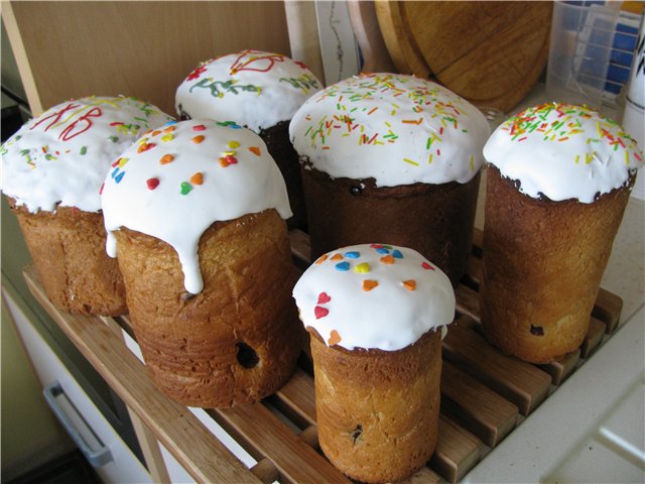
I want to know how far the white icing glaze @ (390, 132) is from the camera. Estimated at 0.580 m.
Depth-wise, the wooden slat @ (497, 368) or the drawer handle @ (77, 427): which comes first? Looks like the wooden slat.
Is the camera more than 0.3 m away from the easter cake @ (205, 260)? Reply YES or NO. YES
Which is nearer to the camera, would you say: the point at (603, 235) or the point at (533, 56)? I'd say the point at (603, 235).
